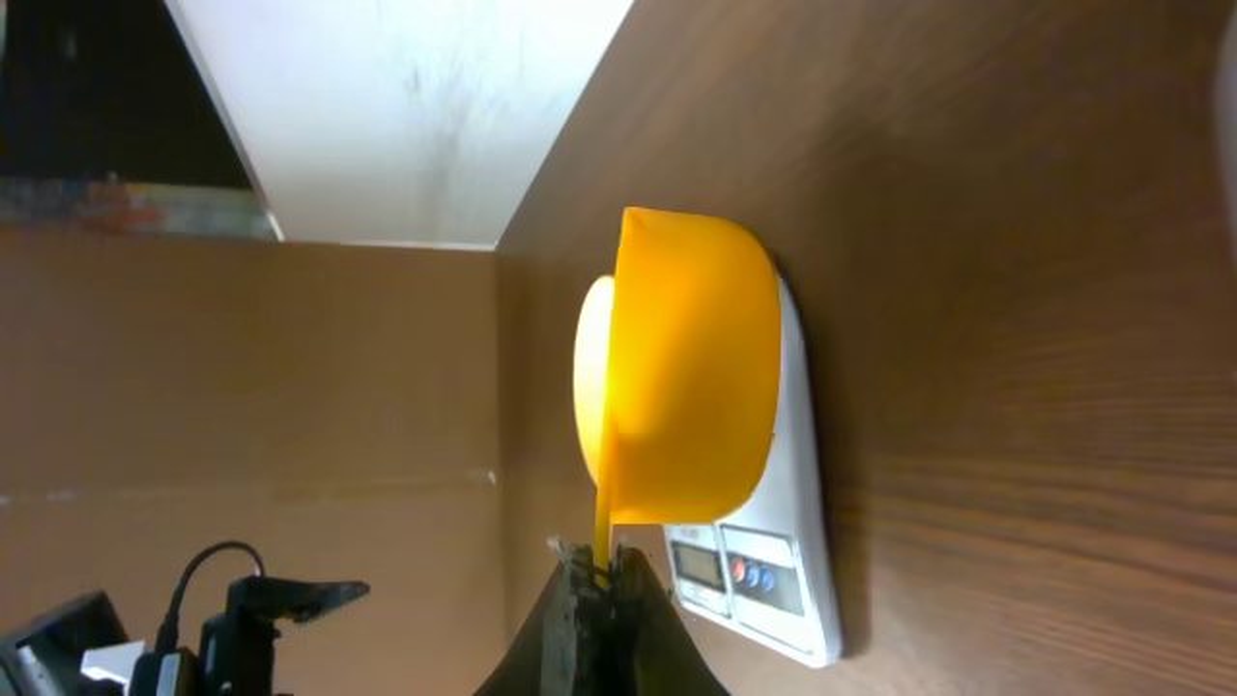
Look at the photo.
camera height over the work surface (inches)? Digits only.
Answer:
8.0
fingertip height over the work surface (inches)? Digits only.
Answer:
6.7
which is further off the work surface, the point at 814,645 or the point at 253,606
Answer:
point at 253,606
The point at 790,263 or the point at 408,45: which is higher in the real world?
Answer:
point at 408,45
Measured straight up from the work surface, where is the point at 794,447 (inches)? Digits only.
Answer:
0.8
